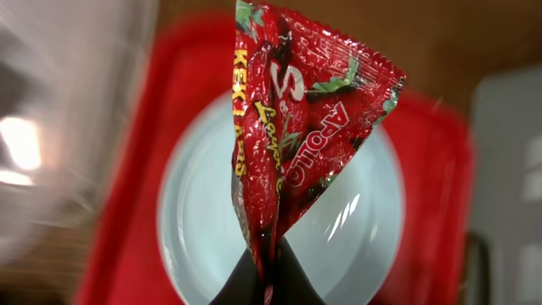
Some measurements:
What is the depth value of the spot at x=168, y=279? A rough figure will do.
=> About 18 centimeters.
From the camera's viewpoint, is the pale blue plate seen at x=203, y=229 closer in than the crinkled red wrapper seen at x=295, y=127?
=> No.
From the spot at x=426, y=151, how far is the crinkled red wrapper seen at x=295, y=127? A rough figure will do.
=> About 23 centimeters.
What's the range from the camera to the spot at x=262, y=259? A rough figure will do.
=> About 7 centimeters.
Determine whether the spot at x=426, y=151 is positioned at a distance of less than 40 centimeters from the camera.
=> Yes.
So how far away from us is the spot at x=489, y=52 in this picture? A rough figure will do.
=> About 30 centimeters.
